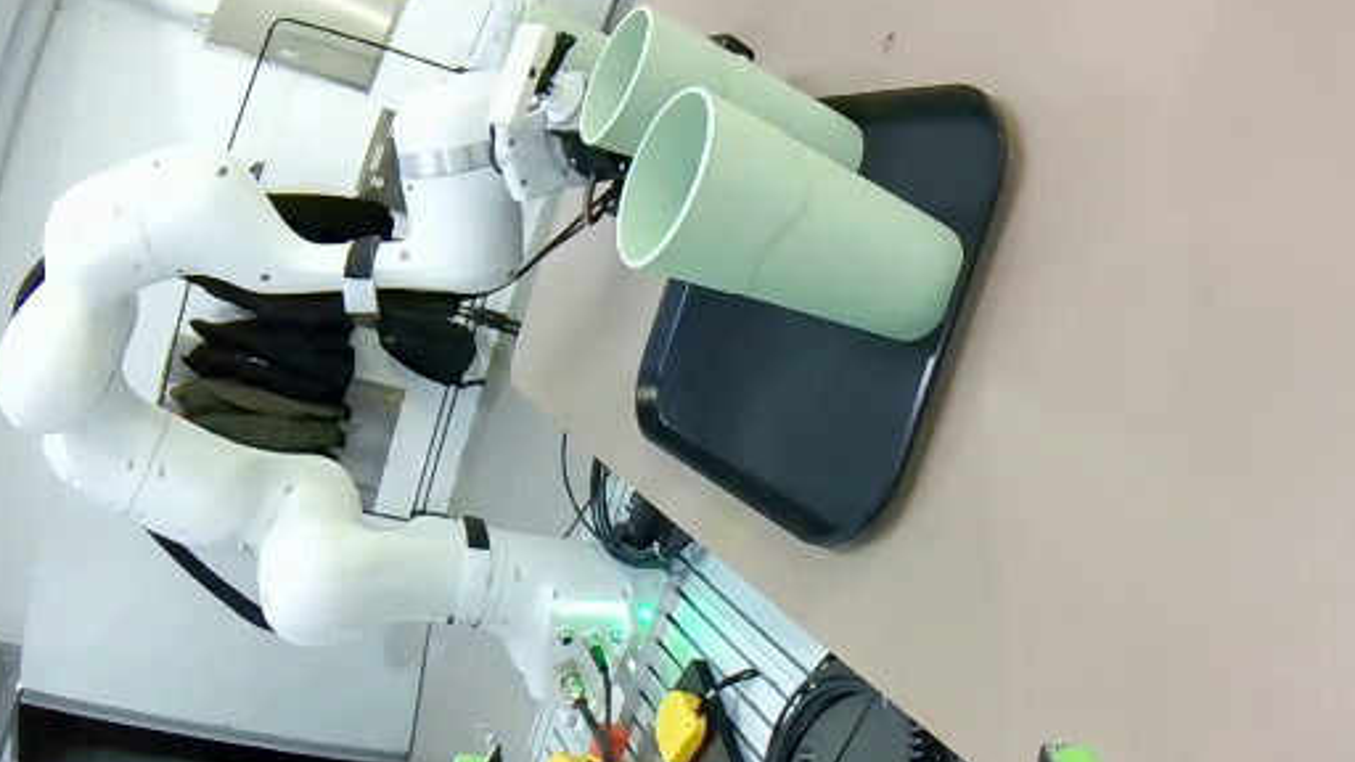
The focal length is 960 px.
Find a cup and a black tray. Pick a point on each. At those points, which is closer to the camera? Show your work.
Cup: pixel (734, 210), depth ≈ 39.1 cm
Black tray: pixel (792, 408), depth ≈ 57.9 cm
Comparison: 39.1 < 57.9
Answer: cup
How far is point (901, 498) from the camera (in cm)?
48.1
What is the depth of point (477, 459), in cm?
418.7
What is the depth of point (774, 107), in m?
0.533
